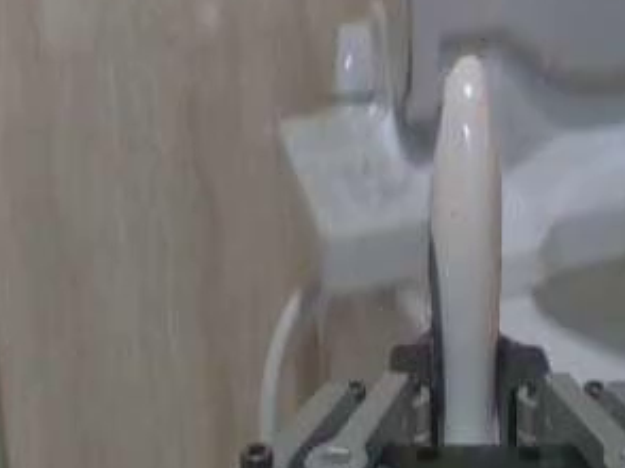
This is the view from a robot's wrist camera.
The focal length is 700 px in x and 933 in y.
What's the distance from my viewpoint to pixel (75, 315)?
=> Around 81.2 centimetres
ok so pixel (532, 92) and pixel (41, 49), which one is further away from the camera in this shot
=> Pixel (41, 49)
What distance separates pixel (64, 186) from the camera?
=> Around 79.9 centimetres
the depth at pixel (3, 203)?
=> Around 79.1 centimetres
is pixel (196, 218) closer than 100 centimetres to the camera
Write 1 for yes and 0 for no.
=> 1
